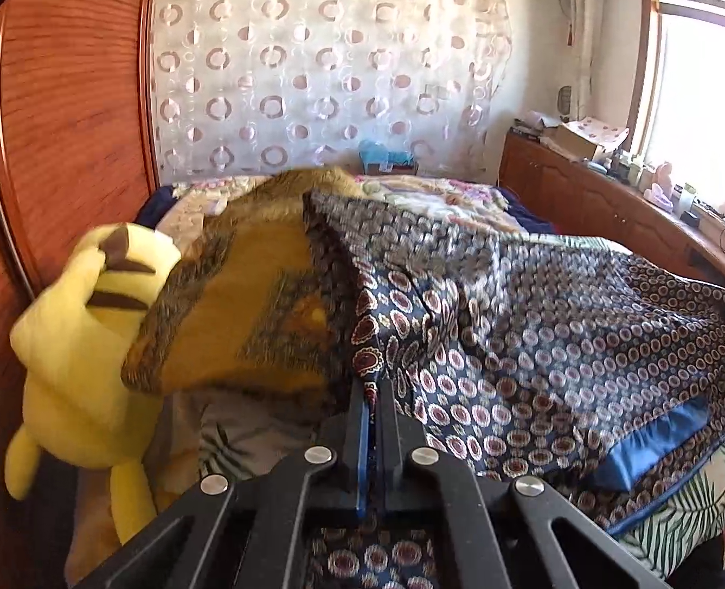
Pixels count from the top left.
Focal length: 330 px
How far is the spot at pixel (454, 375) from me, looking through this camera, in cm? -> 18.1 cm
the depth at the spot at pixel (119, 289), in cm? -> 36.6 cm
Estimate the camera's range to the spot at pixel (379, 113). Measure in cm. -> 175.1 cm
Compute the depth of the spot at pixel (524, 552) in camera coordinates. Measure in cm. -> 4.7 cm
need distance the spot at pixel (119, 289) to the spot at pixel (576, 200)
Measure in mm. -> 1898 mm
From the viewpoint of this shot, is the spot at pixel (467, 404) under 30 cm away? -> yes
